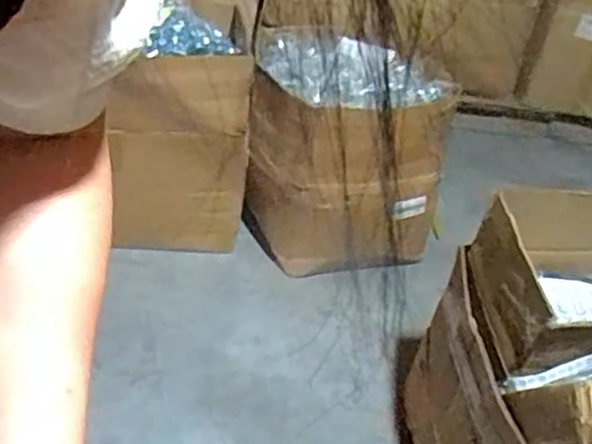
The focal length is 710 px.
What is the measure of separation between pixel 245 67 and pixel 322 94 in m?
0.189

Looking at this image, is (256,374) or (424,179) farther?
(424,179)

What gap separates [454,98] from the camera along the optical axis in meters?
1.451

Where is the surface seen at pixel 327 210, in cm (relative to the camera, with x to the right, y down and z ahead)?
(6.4, -2.2, 142.7)

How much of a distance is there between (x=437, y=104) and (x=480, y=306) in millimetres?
602

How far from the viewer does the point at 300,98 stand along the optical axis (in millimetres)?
1405

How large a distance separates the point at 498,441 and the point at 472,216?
1246 mm

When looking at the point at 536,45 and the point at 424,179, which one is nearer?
the point at 424,179

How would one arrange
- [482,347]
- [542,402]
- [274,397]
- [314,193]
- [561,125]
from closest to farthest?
[542,402]
[482,347]
[274,397]
[314,193]
[561,125]

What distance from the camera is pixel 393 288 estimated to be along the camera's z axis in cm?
153.7

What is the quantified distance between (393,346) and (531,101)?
41.04 inches

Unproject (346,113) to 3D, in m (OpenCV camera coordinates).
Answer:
(0.100, -0.217, 1.421)

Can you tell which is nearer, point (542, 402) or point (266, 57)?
point (542, 402)

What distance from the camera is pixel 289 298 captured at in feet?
4.828

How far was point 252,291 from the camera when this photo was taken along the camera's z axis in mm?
1465

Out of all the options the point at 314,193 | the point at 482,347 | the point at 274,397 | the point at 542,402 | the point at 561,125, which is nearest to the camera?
the point at 542,402

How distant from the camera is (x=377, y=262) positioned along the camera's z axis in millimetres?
1527

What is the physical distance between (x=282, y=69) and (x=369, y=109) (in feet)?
0.641

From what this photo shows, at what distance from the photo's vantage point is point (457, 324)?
3.302 feet

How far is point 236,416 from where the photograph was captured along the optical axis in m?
1.212

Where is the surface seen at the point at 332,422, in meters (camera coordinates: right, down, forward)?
(0.064, 0.349, 1.240)

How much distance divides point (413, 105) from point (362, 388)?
1.964 ft

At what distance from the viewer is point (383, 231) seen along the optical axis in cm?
150.6
